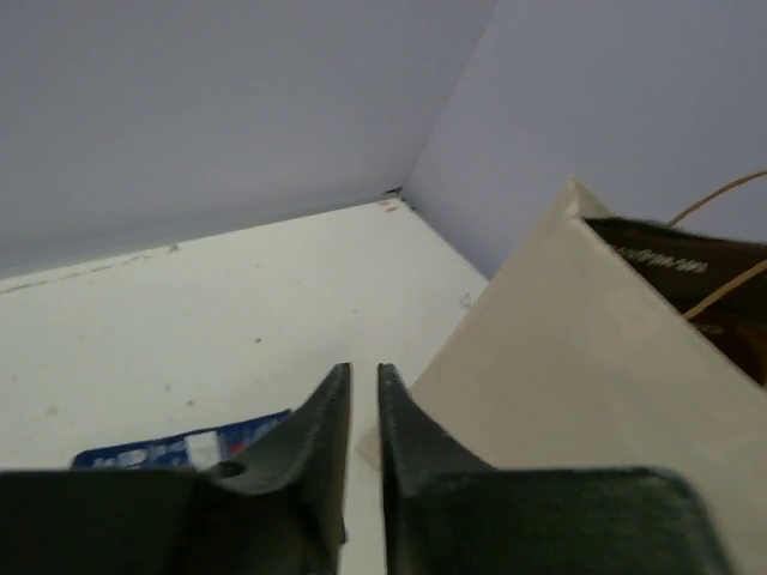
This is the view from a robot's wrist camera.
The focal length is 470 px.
Find the blue packet and give the pixel. Answer: (181, 451)
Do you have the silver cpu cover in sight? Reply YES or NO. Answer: NO.
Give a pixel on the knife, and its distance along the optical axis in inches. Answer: I can't spot any knife.
